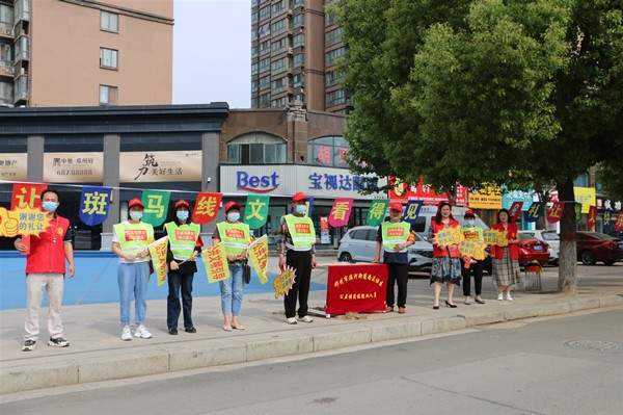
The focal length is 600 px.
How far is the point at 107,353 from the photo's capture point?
707 centimetres

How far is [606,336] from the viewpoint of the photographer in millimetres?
8734

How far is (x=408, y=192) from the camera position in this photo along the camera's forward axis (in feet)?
120

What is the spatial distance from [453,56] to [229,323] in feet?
20.4

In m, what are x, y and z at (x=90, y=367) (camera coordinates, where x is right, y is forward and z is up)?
(-2.40, 6.50, -1.74)

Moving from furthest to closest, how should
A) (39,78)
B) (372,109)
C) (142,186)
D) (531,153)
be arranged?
1. (39,78)
2. (142,186)
3. (372,109)
4. (531,153)

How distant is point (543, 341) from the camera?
839 cm

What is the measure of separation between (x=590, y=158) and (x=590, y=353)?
6636 millimetres

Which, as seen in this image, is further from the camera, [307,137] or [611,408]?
[307,137]

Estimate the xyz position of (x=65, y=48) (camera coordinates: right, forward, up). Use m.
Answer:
(-17.38, 42.22, 11.24)

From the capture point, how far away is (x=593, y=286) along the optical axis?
1553 cm

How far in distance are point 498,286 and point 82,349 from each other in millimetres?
8437

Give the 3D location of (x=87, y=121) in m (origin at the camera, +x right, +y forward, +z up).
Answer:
(-13.06, 34.81, 5.03)

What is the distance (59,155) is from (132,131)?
4597mm

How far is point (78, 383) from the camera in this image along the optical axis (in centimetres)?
645

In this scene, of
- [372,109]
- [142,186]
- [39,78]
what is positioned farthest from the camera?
[39,78]

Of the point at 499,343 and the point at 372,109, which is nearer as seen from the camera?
the point at 499,343

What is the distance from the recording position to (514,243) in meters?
12.4

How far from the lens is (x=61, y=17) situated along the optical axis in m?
42.3

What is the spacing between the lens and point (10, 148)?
35125 mm

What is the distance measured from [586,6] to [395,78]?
14.7 ft

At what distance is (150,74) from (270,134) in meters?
15.7
